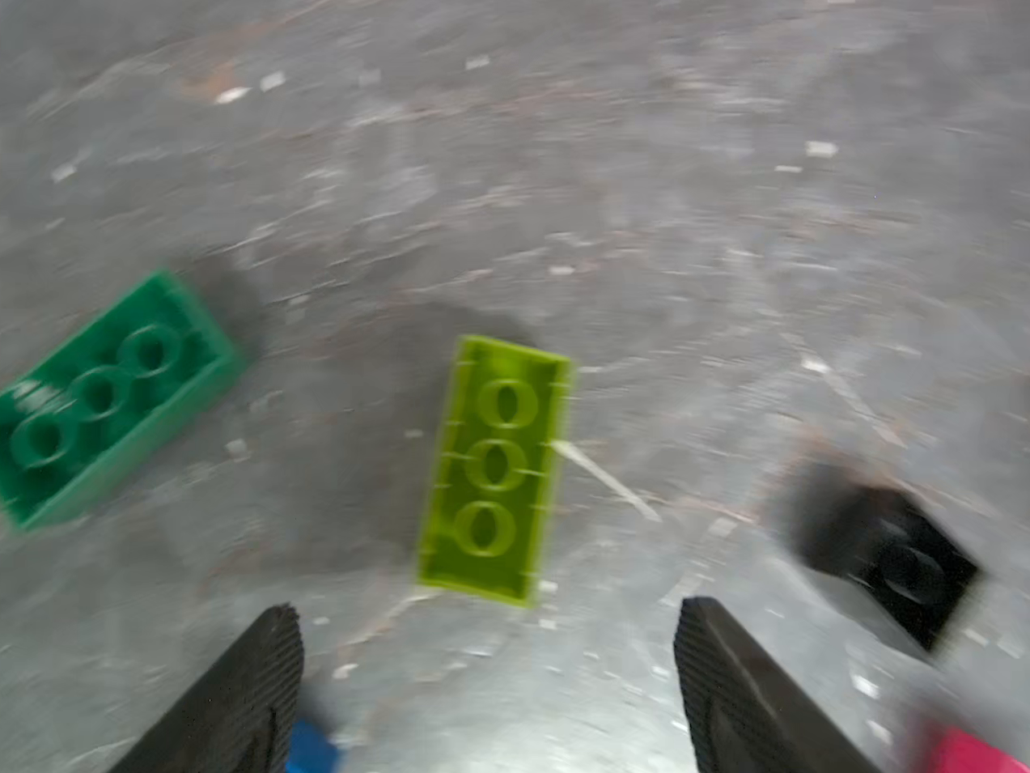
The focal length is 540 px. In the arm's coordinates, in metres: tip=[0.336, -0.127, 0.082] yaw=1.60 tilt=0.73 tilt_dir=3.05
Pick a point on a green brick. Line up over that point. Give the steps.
Green brick: at (85, 416)
Where the gripper would land: (472, 586)
Gap right in the image ≈ -0.103 m
Gap up in the image ≈ 0.042 m
Image right, in the arm's axes = (cos(yaw), sin(yaw)) = (cos(1.60), sin(1.60)) = (-0.029, 1.000)
Image up, in the arm's axes = (-sin(yaw), cos(yaw)) = (-1.000, -0.029)
Move = gap right × image right + gap up × image up = -0.103 × (-0.029, 1.000) + 0.042 × (-1.000, -0.029) = (-0.039, -0.104) m
New position = tip + move = (0.336, -0.127) + (-0.039, -0.104) = (0.297, -0.231) m
Distance to move = √((-0.039)² + (-0.104)²) = 0.111 m
Lined up before the move (within 0.02 m)? 0.111 ≥ 0.02, so no
